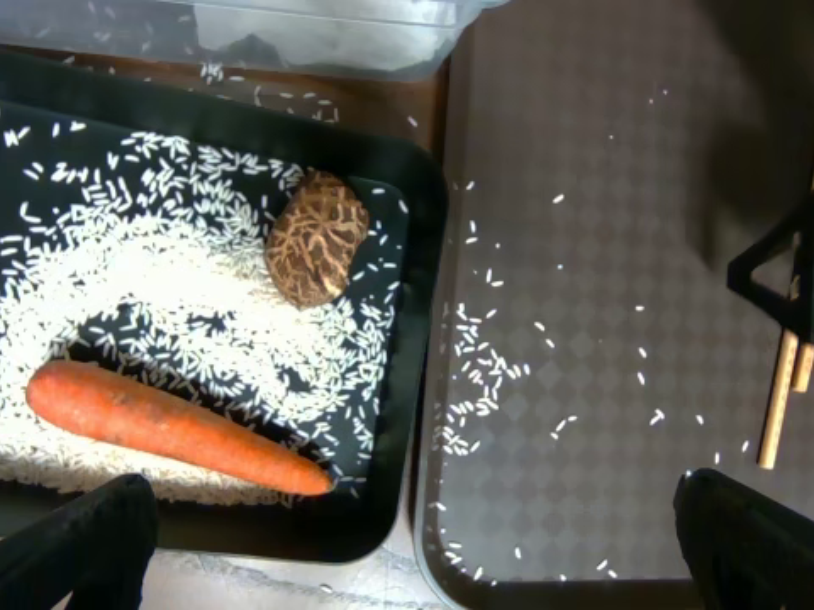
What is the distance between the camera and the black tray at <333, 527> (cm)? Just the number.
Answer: 26.4
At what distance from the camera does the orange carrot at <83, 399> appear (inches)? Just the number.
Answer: 9.0
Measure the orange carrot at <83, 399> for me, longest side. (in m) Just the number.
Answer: 0.135
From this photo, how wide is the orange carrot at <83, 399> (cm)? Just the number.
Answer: 2.4
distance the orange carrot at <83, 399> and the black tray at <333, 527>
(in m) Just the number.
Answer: 0.125
